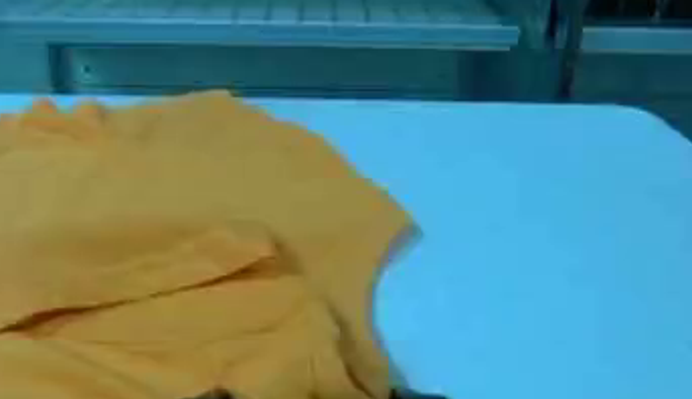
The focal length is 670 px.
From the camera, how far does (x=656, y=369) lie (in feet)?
0.918

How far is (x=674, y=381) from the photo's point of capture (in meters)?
0.275

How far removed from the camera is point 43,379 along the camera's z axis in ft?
0.729

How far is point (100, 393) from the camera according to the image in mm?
217

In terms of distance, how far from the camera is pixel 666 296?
33.1 centimetres
